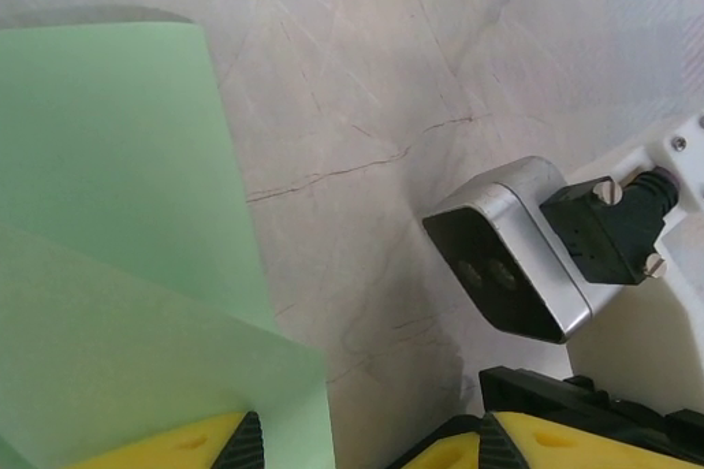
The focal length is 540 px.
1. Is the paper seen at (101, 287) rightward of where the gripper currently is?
nope
